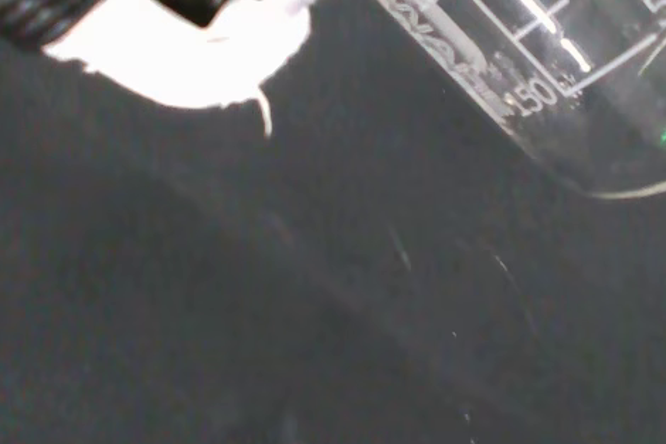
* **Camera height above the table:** 258mm
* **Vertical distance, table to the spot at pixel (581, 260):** 0mm
